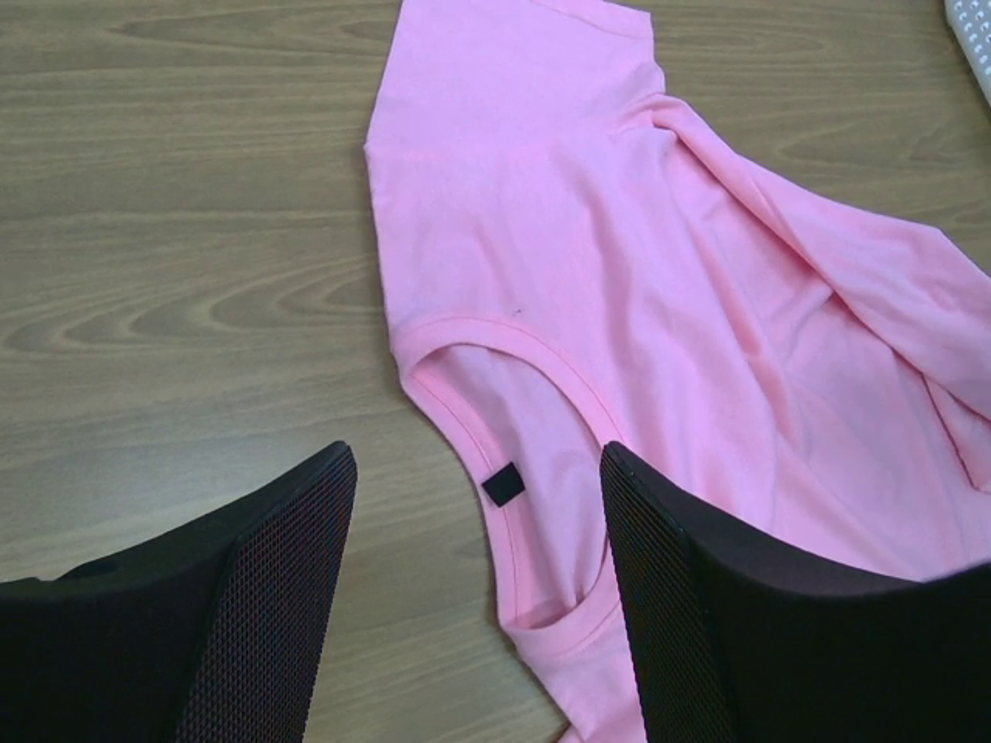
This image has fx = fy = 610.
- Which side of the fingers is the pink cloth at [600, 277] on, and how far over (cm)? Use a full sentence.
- Relative to the jaws, the side-to-side position of the pink cloth is 6.7 cm to the right.
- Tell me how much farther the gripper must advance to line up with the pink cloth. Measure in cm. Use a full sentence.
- Projected onto the approach axis, the distance from the fingertips to the pink cloth comes to 19.9 cm.
